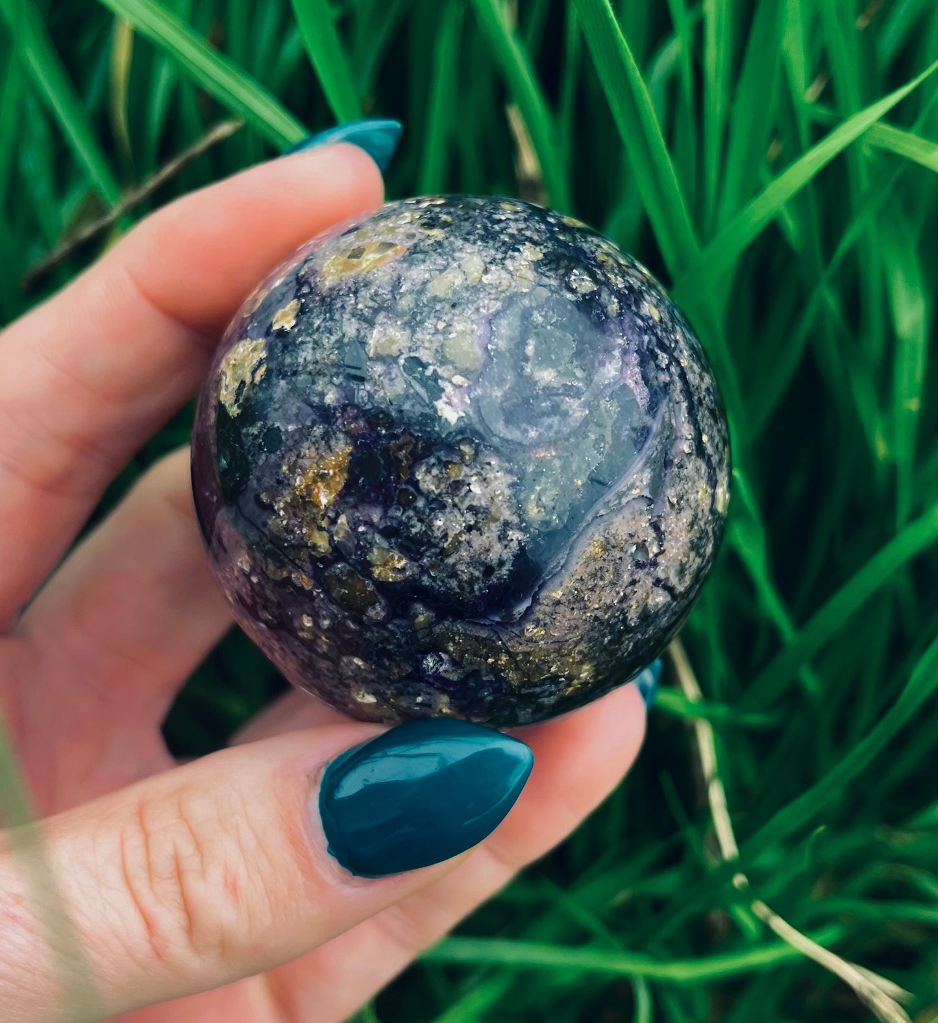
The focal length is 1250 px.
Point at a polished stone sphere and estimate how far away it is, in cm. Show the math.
Pixel: (459, 466)
Edge pixels: (193, 445), (725, 482)
Size in the image = √((725 - 193)² + (482 - 445)²) = 533 px
True size ≈ 6.0 cm
Distance = focal length × true size / size in the image = 1250 × 6.0 / 533 = 14.1 cm
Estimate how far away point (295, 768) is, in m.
0.149
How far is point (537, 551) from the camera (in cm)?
13.7
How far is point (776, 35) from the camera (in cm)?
16.0
